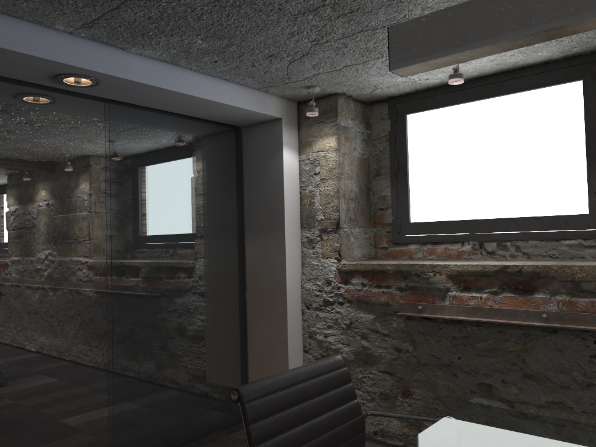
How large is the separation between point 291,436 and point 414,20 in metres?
1.11

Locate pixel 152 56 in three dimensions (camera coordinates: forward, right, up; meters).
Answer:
(2.56, -0.72, 0.83)

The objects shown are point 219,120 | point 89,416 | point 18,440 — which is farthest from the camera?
point 219,120

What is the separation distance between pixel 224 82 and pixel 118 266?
3.93ft

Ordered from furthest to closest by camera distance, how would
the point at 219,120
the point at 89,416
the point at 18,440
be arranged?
the point at 219,120 > the point at 89,416 > the point at 18,440

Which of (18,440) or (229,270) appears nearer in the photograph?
(18,440)

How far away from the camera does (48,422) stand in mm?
2532

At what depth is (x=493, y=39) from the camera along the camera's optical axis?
1.12m

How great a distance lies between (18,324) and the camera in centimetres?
245

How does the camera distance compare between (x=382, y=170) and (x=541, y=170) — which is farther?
(x=382, y=170)

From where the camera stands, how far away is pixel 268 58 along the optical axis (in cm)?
265

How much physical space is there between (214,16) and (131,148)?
108cm

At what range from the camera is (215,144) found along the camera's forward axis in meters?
3.40

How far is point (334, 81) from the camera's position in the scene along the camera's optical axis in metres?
3.06

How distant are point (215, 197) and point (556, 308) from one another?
6.83 ft

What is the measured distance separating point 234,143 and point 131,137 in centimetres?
79

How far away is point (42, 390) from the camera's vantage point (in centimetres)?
252

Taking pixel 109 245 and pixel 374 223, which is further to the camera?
pixel 374 223

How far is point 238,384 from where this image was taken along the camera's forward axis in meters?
3.47

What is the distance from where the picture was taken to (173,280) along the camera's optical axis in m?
3.11

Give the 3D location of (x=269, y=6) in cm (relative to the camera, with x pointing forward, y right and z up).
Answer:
(206, -11, 87)

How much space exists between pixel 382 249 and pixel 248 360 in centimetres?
118

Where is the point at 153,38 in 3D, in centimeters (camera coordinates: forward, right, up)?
(234, -65, 84)
